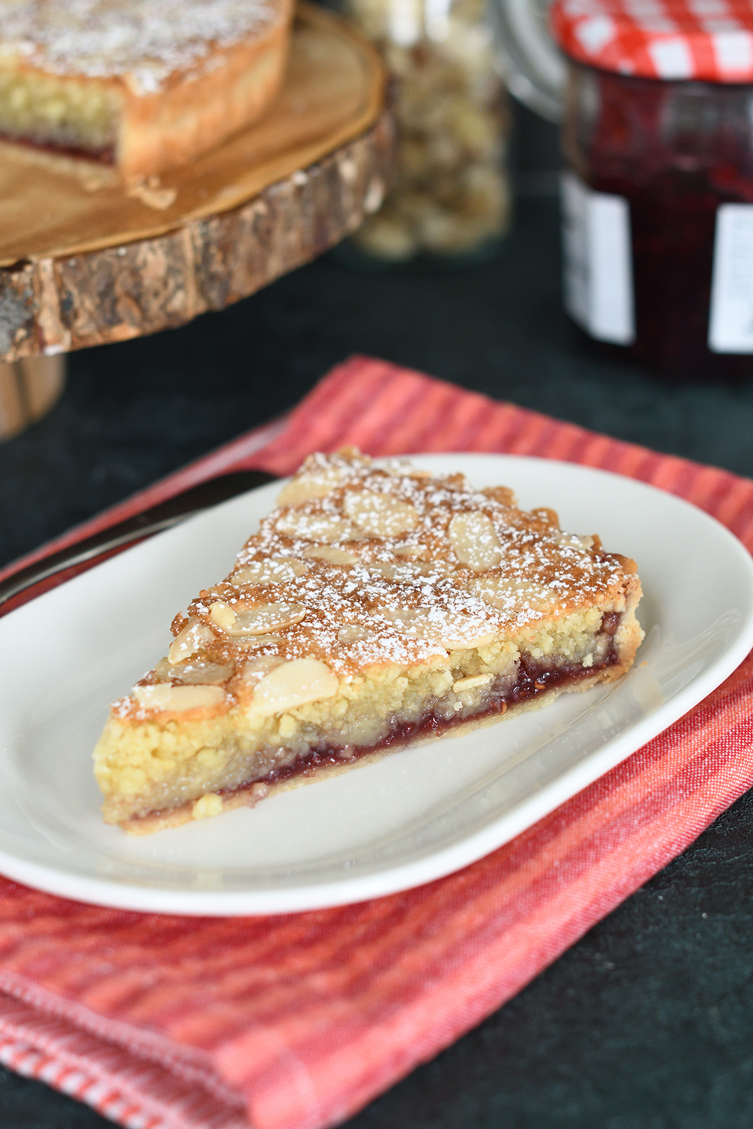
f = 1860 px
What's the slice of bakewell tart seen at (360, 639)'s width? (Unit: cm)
5.8
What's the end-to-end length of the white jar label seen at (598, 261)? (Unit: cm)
4.8
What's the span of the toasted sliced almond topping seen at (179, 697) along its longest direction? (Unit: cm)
1.7
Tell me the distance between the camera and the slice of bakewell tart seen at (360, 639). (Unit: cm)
36.8
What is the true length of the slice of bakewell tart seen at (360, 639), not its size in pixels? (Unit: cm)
11.1
